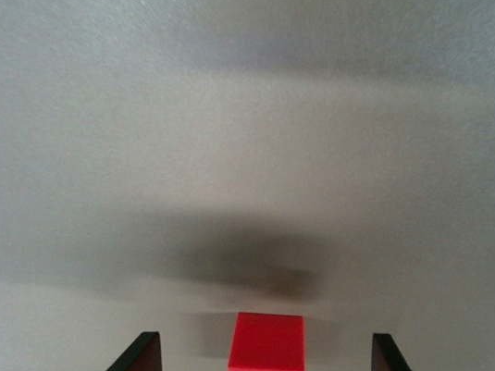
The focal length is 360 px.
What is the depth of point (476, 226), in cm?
15.5
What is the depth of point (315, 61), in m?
0.124
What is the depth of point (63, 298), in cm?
18.3
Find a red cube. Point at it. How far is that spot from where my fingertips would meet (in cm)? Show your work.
Where the fingertips would meet: at (267, 356), depth ≈ 16.4 cm
Red cube: at (266, 359), depth ≈ 16.6 cm
Ahead = object depth − fingertip depth = 16.6 − 16.4 = 0.2 cm
Right of the fingertips ≈ 0.0 cm
Down from the fingertips ≈ 0.2 cm
Total distance = √(ahead² + right² + down²) = √(0.2² + 0.0² + 0.2²) = 0.3 cm
